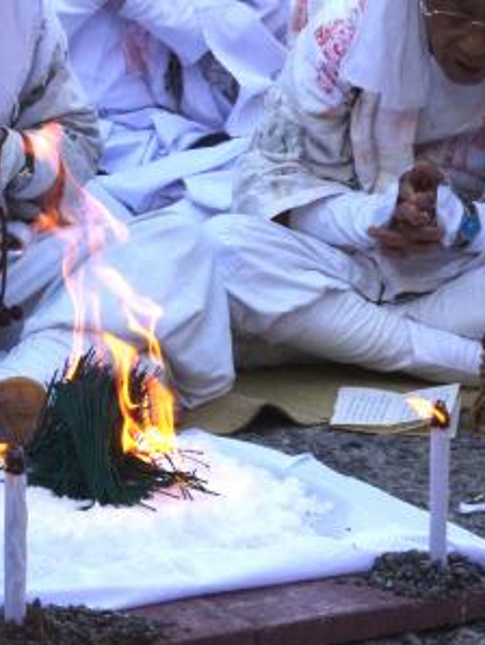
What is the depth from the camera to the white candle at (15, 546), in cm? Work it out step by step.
Opposite edges: (15, 447), (15, 623)
Actual size across the line of sight ≈ 27.2 cm
Size in pixels = 623 − 447 = 176 px
Focal length ≈ 2980 px
Distance = focal length × actual size ÷ size in pixels = 2980 × 27.2 ÷ 176 = 460.5 cm
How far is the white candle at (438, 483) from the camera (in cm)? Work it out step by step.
Opposite edges: (441, 401), (437, 564)
Actual size across the line of sight ≈ 28.4 cm
Size in pixels = √((441 − 437)² + (564 − 401)²) = 163 px
Distance = focal length × actual size ÷ size in pixels = 2980 × 28.4 ÷ 163 = 519.2 cm
